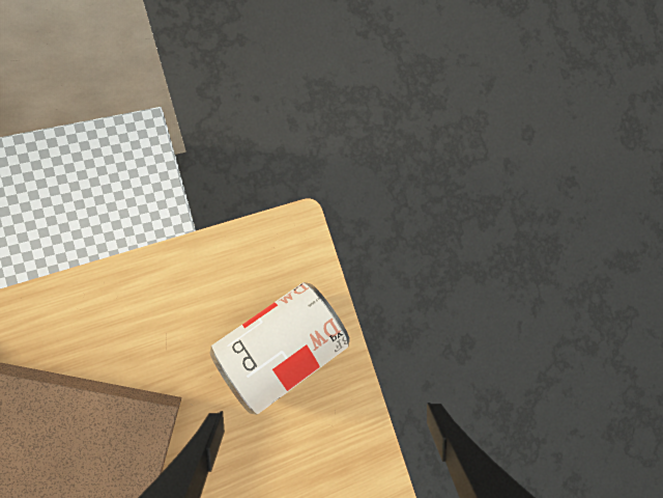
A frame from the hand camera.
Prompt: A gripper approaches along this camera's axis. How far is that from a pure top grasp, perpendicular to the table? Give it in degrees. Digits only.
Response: 13

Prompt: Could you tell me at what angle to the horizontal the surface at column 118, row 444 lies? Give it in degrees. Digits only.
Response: 0

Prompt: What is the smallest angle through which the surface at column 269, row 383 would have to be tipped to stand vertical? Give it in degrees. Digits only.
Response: 66

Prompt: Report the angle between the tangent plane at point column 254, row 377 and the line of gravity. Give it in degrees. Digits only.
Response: 86

